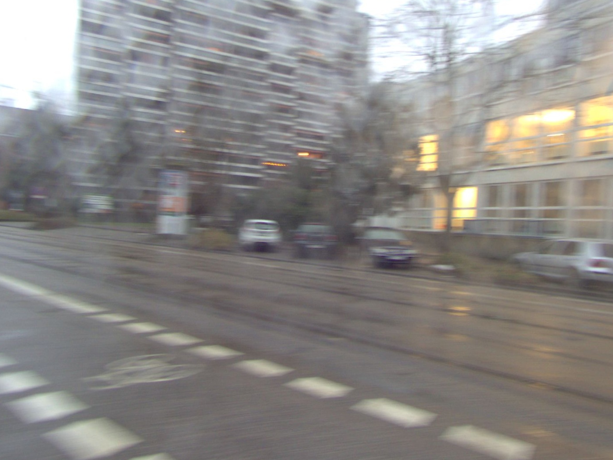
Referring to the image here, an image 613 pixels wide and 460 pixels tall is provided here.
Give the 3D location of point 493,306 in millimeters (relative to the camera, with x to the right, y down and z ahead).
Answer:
(3385, 1332, 8031)

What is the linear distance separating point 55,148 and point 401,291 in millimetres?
32379

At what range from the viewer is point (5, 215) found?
40.4 metres

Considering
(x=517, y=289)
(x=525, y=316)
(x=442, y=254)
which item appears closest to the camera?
(x=525, y=316)

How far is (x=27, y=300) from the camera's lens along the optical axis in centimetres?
654

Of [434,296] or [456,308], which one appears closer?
[456,308]

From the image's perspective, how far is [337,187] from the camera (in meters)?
22.6

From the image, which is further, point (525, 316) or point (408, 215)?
point (408, 215)

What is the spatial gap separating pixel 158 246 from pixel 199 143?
605 cm

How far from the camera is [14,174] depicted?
52.4 meters

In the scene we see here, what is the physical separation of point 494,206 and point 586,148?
6.74 metres

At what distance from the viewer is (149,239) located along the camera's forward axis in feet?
72.5

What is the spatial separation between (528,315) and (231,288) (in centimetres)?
513

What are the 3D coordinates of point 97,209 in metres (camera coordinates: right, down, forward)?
(-22.06, -2.02, 44.93)

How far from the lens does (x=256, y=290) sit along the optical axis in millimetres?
8122

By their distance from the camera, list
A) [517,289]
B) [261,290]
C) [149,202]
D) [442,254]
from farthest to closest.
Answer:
1. [149,202]
2. [442,254]
3. [517,289]
4. [261,290]

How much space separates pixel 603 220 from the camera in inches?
810

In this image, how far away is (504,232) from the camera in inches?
987

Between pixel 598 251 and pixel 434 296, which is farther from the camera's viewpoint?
pixel 598 251

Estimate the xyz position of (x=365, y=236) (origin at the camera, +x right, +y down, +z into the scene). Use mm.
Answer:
(2084, 225, 15584)

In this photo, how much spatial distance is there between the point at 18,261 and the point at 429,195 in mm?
25518

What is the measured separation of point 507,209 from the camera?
2805 cm

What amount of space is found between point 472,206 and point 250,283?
2143cm
